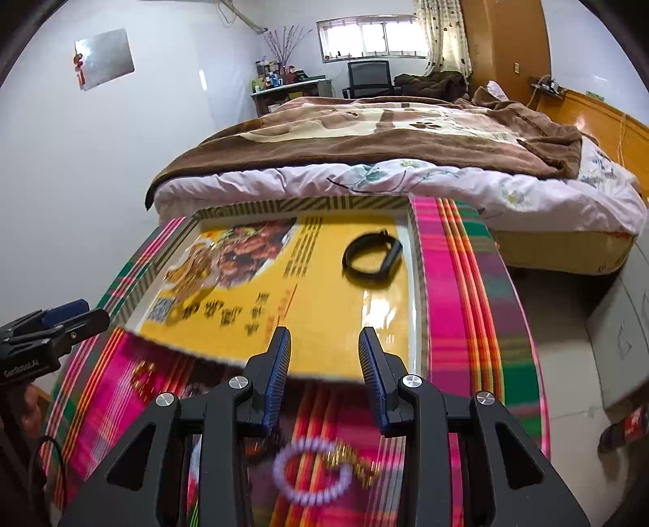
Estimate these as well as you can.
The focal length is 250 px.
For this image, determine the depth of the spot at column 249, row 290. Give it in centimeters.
26.0 cm.

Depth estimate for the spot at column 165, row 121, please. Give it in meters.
1.207 m.

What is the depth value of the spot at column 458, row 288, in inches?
8.7 in.

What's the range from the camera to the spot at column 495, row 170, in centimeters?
52.9 cm.

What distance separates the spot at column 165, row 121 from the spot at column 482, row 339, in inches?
75.1 in.

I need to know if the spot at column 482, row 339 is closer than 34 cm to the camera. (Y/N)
Y.

